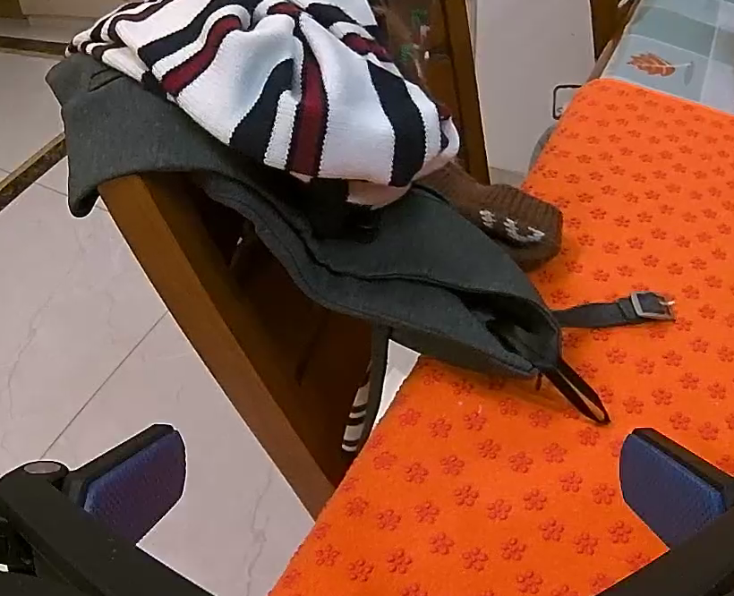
Estimate how far from the lens the chair @ (200, 265) is. I need it in mm. Number only. 389
Taking the spot at pixel (580, 450) as the closer one, how much farther is the spot at pixel (674, 248) (mm)? Number only. 93
Is the spot at pixel (607, 172) farther from the camera than the spot at pixel (121, 311), or is it the other way around? spot at pixel (121, 311)
How much distance separates the camera from the spot at pixel (215, 466) (mm)? Number only. 1247
